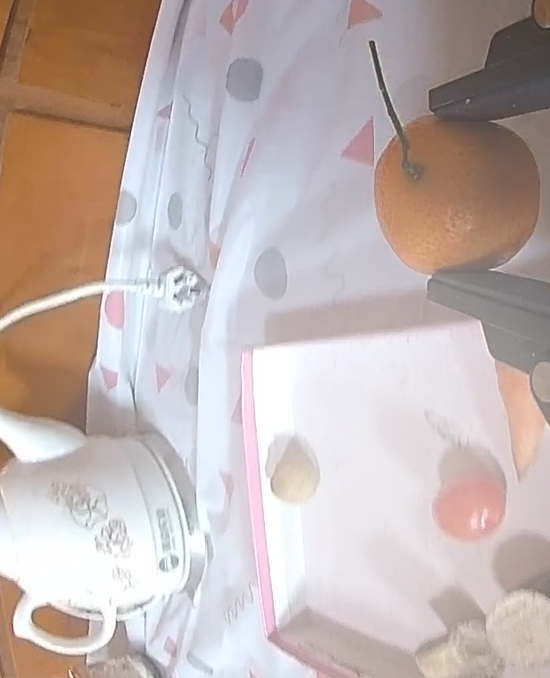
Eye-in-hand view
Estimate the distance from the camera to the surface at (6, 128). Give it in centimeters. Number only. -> 40.0
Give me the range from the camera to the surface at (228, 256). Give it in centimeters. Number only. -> 33.6
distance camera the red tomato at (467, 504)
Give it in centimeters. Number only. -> 19.5
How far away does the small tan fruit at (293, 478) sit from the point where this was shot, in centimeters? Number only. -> 28.3
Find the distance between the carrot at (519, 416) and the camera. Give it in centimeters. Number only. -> 18.1
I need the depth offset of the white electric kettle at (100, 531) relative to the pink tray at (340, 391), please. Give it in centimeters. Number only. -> 9.4
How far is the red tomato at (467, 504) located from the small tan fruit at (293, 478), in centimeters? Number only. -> 10.8
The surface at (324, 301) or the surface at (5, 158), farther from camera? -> surface at (5, 158)
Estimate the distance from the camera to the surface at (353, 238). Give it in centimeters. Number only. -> 26.7
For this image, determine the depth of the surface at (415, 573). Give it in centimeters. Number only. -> 24.0
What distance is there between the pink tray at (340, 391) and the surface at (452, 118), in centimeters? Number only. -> 18.5
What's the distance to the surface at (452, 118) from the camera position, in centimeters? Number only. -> 10.7
